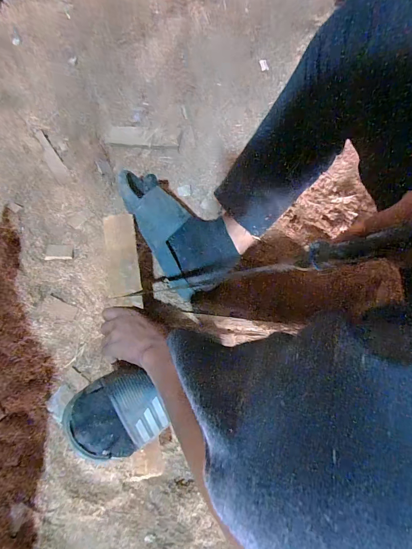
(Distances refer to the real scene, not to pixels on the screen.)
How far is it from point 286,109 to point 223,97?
1.048 ft

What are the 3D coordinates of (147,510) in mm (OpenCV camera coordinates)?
(-100, 405, 544)

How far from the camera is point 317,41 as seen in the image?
1.407ft

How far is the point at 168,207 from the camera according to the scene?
0.56 m

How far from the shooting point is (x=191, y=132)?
0.72 metres

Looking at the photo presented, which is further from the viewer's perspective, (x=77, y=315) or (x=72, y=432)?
(x=77, y=315)

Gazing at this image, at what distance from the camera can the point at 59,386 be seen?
597 millimetres

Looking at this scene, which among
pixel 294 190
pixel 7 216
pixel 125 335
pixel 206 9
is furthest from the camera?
pixel 206 9

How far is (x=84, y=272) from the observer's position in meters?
0.63

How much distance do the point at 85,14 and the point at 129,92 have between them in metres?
0.23

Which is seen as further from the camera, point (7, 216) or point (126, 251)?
point (7, 216)

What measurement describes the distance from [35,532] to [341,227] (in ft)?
2.58

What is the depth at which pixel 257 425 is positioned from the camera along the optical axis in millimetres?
186

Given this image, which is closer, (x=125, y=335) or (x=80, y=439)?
(x=80, y=439)

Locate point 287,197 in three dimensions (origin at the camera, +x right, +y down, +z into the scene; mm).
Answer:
(131, -123, 510)

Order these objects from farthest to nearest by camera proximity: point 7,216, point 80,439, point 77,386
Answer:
point 7,216 > point 77,386 > point 80,439

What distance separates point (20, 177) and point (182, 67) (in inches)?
17.66

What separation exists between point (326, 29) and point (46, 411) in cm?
75.6

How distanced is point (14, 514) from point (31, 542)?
0.05m

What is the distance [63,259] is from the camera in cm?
63.0

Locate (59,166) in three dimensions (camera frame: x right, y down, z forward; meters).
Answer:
(-0.326, -0.240, 0.705)

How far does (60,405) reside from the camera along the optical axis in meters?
0.59

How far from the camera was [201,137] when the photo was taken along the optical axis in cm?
71.8
